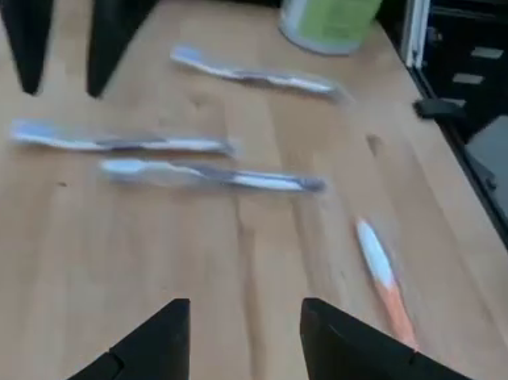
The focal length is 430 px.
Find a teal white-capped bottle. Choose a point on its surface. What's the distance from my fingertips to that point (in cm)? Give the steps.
Where the fingertips would meet: at (244, 312), depth ≈ 11.0 cm
Teal white-capped bottle: at (325, 23), depth ≈ 47.2 cm
Forward = object depth − fingertip depth = 47.2 − 11.0 = 36.2 cm
Right of the fingertips ≈ 12.5 cm
Down from the fingertips ≈ -25.9 cm
Total distance = √(forward² + right² + down²) = √(36.2² + 12.5² + (-25.9)²) = 46.2 cm
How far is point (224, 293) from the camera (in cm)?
29.2
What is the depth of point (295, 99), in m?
0.440
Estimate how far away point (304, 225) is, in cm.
33.9
